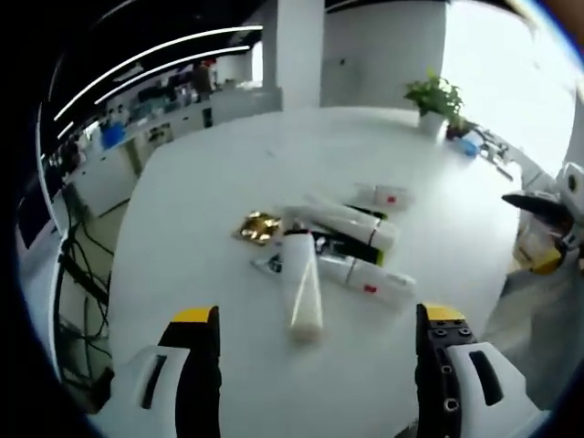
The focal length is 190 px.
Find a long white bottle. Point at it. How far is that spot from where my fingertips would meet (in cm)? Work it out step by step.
Where the fingertips would meet: at (306, 299), depth: about 12.4 cm
Long white bottle: at (298, 277), depth: about 19.6 cm
Ahead = object depth - fingertip depth = 19.6 - 12.4 = 7.2 cm
Right of the fingertips: about -0.9 cm
Down from the fingertips: about 0.4 cm
Distance = sqrt(ahead^2 + right^2 + down^2) = sqrt(7.2^2 + (-0.9)^2 + 0.4^2) = 7.3 cm
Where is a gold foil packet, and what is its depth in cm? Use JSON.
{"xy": [260, 225], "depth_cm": 30.1}
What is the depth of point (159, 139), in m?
2.863
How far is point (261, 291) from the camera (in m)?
0.223
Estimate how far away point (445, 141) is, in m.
0.754
